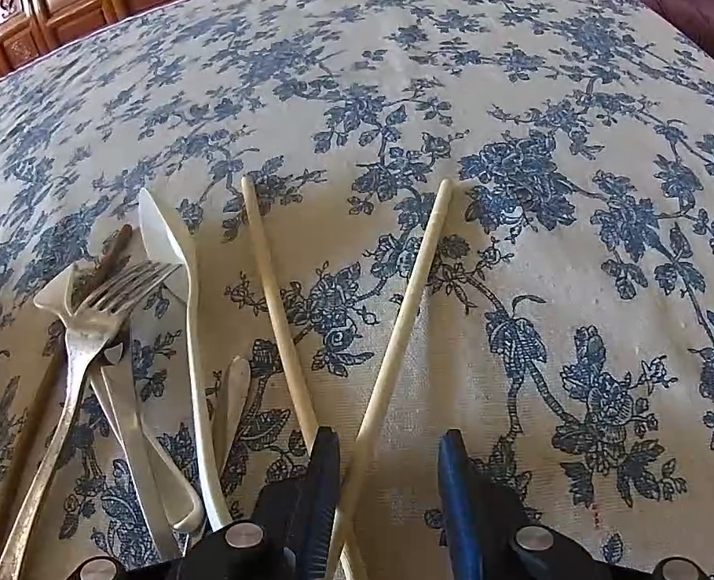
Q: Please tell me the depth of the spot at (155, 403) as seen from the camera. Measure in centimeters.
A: 15.5 cm
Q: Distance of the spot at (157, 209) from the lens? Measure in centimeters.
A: 18.6 cm
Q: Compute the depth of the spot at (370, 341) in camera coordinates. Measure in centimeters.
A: 15.6 cm
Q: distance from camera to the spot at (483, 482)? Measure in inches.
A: 3.8 in
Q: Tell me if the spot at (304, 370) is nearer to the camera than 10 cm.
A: no
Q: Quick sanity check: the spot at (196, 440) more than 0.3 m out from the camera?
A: no
